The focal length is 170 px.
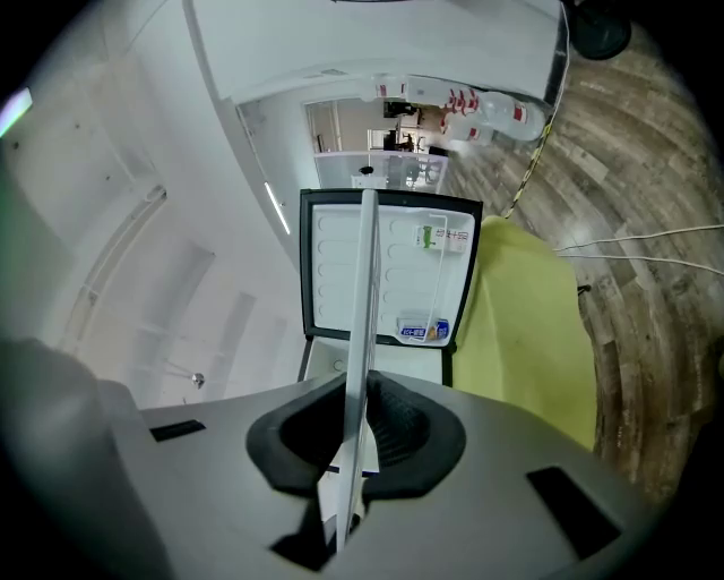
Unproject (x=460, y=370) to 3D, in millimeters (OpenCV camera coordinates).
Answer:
(298, 250, 432)

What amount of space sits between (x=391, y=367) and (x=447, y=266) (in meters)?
0.468

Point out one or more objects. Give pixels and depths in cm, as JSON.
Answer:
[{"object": "fridge door", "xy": [389, 272], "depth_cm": 41.3}]

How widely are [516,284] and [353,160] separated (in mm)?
3349

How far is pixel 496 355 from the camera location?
11.92 inches

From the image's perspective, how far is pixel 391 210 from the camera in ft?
1.193

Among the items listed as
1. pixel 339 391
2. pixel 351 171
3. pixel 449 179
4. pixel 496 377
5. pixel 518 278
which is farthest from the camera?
pixel 351 171

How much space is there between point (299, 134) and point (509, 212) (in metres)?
3.300

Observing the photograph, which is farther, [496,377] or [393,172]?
[393,172]

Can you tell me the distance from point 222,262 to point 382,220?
6.852ft

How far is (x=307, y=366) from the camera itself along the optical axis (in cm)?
48.2

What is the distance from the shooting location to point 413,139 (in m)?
2.697

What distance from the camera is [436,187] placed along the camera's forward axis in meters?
2.797

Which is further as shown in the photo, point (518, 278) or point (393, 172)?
point (393, 172)

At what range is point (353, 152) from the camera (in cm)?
264.6

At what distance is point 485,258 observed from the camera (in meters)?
0.411

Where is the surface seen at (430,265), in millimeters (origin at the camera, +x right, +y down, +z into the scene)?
(170, -50, 393)

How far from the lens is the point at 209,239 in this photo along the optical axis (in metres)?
1.429
